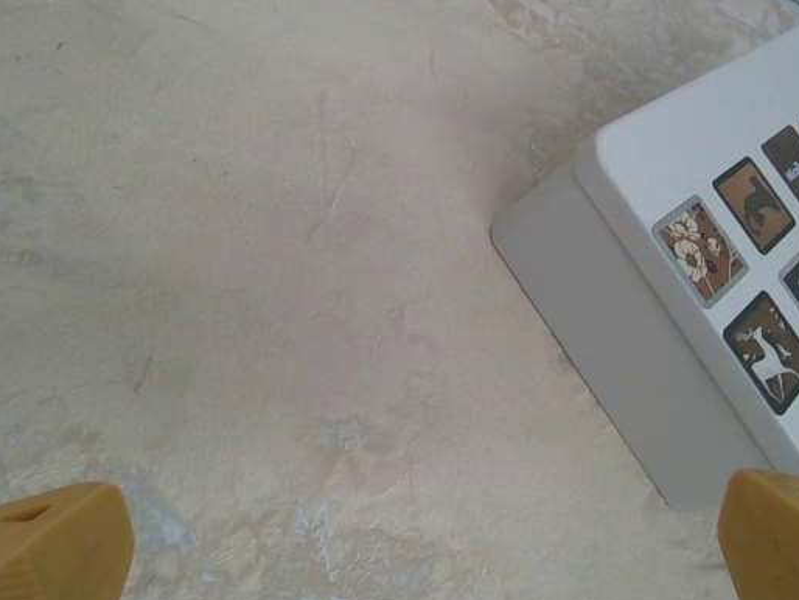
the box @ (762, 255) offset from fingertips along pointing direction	170 millimeters
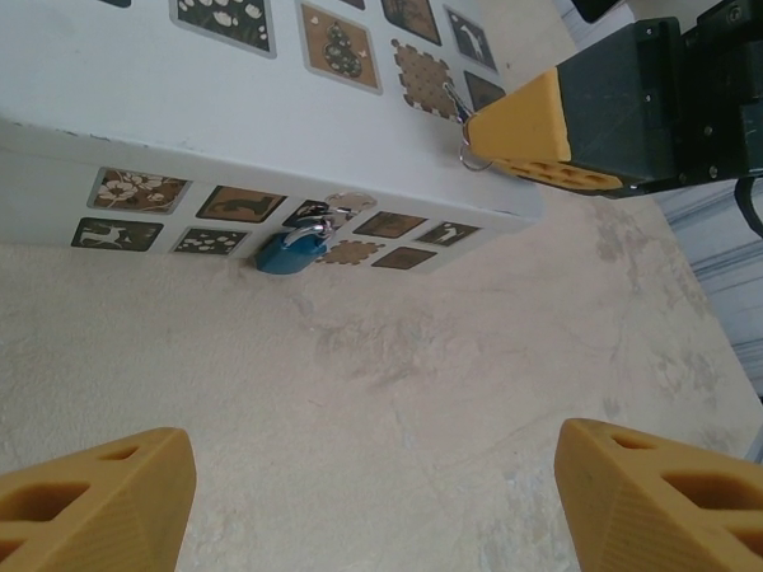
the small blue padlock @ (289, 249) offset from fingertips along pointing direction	130 millimeters
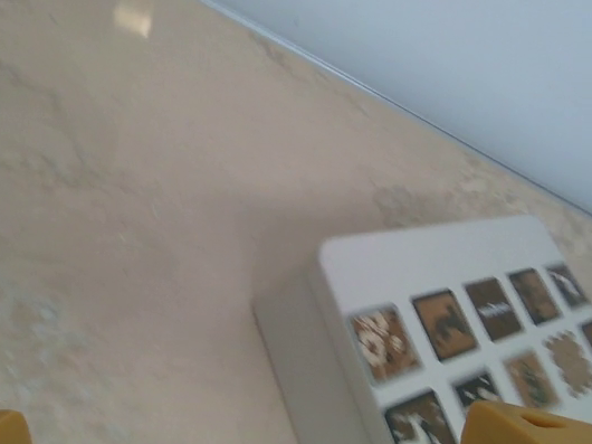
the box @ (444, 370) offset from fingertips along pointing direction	120 millimeters
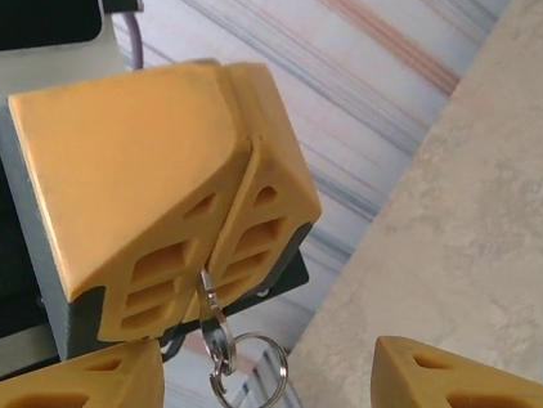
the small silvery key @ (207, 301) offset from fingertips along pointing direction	5 millimeters
